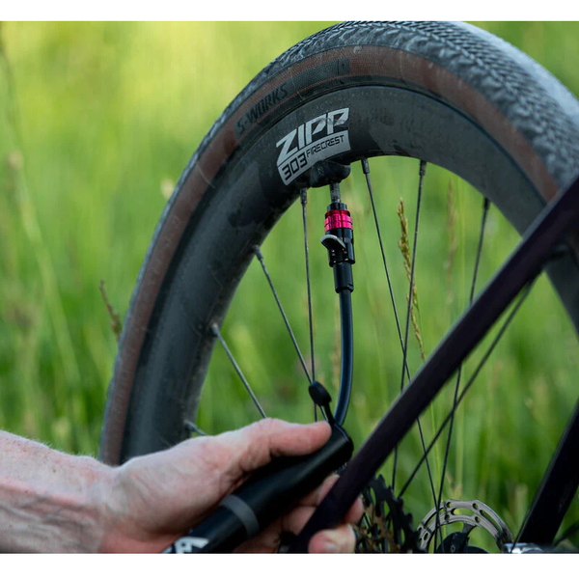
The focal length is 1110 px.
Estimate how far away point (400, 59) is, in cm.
71.8
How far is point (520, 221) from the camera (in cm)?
65.9
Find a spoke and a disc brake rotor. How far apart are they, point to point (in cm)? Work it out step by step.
Spoke: at (394, 307), depth ≈ 81.1 cm
Disc brake rotor: at (468, 521), depth ≈ 74.7 cm
Offset in the image plane ≈ 15.0 cm
Depth offset = 81.1 - 74.7 = 6.4 cm
Straight-line distance = sqrt(offset in the image plane^2 + depth offset^2) = sqrt(15.0^2 + 6.4^2) = 16.3 cm
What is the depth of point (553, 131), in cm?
63.2
